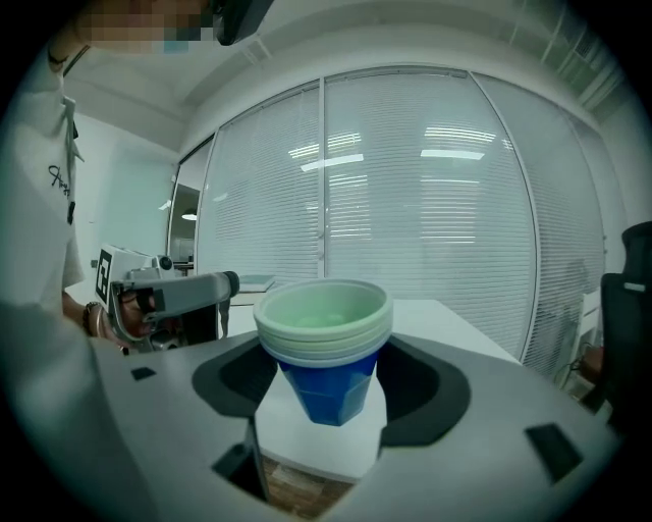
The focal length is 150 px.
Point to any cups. <323, 341>
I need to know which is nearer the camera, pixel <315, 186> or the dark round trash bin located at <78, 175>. I don't see a dark round trash bin.
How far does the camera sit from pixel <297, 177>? Maybe 78.7 cm.
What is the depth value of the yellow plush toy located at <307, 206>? I'd need a view that shows the yellow plush toy, and this one doesn't.
